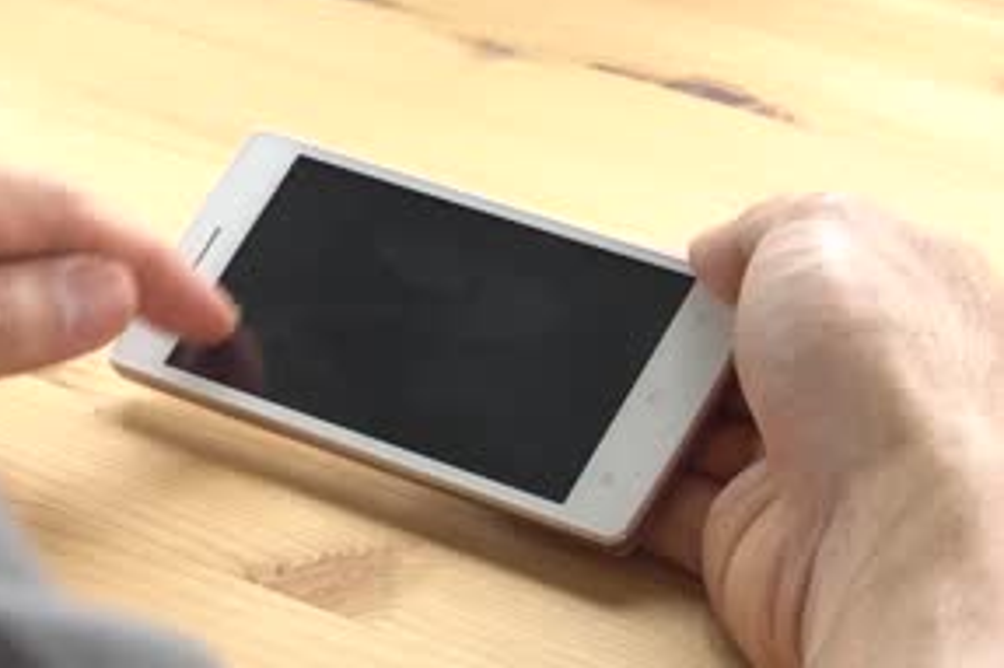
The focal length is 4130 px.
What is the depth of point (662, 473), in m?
0.905
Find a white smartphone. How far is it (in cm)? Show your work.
Location: (446, 340)
Opposite edges: (187, 250), (704, 410)
Size in pixels = √((704 - 187)² + (410 - 250)²) = 541 px
Real size ≈ 12.3 cm
Depth = focal length × real size / size in pixels = 4130 × 12.3 / 541 = 93.9 cm
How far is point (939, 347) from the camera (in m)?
0.908
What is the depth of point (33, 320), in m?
0.896
